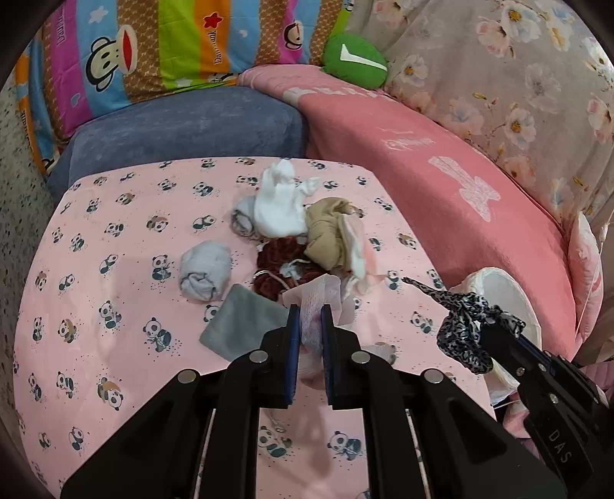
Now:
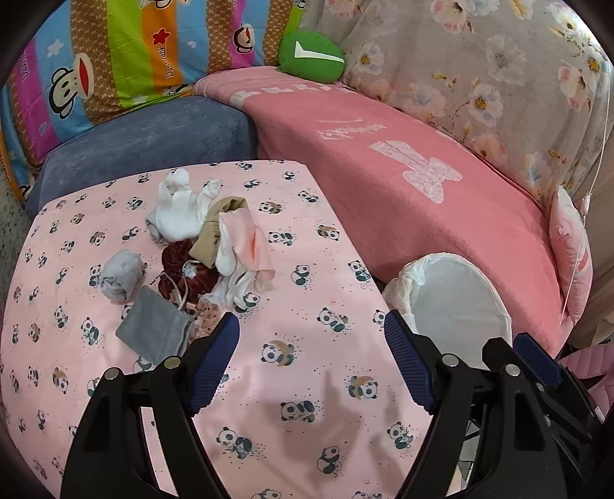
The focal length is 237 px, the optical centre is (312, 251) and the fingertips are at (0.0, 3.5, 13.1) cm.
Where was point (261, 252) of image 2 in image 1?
[374, 257]
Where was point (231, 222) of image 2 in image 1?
[353, 225]
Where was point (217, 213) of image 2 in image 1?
[328, 213]
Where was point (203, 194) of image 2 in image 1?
[299, 190]
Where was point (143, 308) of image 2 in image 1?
[237, 310]
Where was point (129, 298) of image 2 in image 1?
[215, 297]
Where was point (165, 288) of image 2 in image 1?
[270, 289]
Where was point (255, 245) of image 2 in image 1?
[367, 250]
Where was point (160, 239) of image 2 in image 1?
[249, 233]
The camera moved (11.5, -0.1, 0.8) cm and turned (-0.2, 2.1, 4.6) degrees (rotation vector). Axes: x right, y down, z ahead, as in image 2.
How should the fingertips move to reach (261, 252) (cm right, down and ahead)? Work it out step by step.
In image 1: (374, 257)
Lens distortion: small
Corrected for the turn = (374, 257) rotated by (0.2, -2.1, -4.6) degrees = (365, 252)
Parallax in x = 365 − 261 = 104 px
Pixels from centre = 365 − 312 = 53 px
Depth = (focal length × move right − pixels from centre × move ahead) / parallax = (237 × 11.5 − 53 × 0.8) / 104 = (2725.5 − 42.4) / 104 = 2683.1 / 104 = 25.8 cm
Right of the camera = (x − centre x) × depth / focal length = (261 − 312) × 25.8 / 237 = -5.6 cm
Down from the camera = (y − centre y) × depth / focal length = (252 − 251) × 25.8 / 237 = 0.1 cm
Offset = (right, down, depth) − fingertips = (-5.6, 0.1, 25.8) − (0.0, 3.5, 13.1) = (-5.6, -3.4, 12.7) cm
Would closing now pinch that exact spot? no
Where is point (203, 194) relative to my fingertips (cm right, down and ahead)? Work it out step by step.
In image 1: (299, 190)
Lens distortion: too large to triangulate
Depth by eye ≈ 29.3 cm
Right of the camera ≈ -14.9 cm
Down from the camera ≈ -7.8 cm
Offset = (right, down, depth) − fingertips = (-14.9, -7.8, 29.3) − (0.0, 3.5, 13.1) = (-14.9, -11.3, 16.2) cm
Would closing now pinch that exact spot? no
